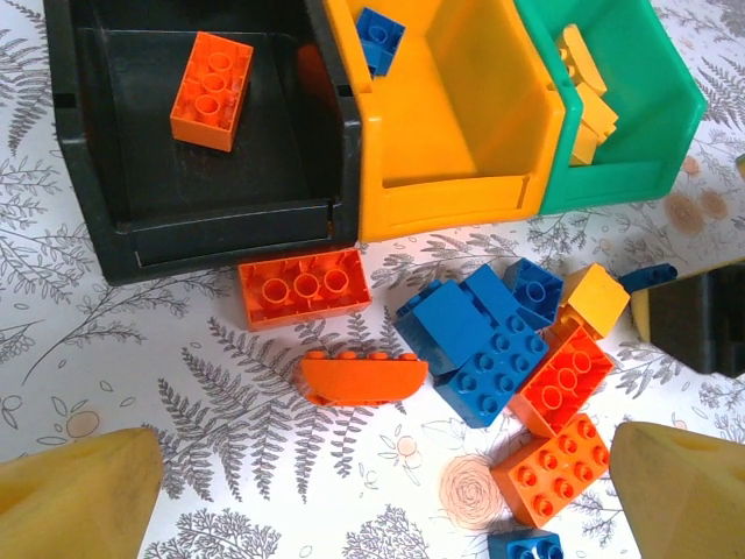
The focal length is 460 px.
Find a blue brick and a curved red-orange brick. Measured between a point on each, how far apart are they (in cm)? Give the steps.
Blue brick: at (380, 35), depth ≈ 30.4 cm
Curved red-orange brick: at (361, 376), depth ≈ 21.5 cm
Offset in the image plane ≈ 21.1 cm
Depth offset = 30.4 - 21.5 = 8.9 cm
Straight-line distance = √(offset in the image plane² + depth offset²) = √(21.1² + 8.9²) = 22.9 cm
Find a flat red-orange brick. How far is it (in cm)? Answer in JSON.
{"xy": [305, 287], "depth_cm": 23.6}
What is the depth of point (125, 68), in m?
0.26
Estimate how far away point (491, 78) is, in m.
0.29
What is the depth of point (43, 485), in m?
0.07
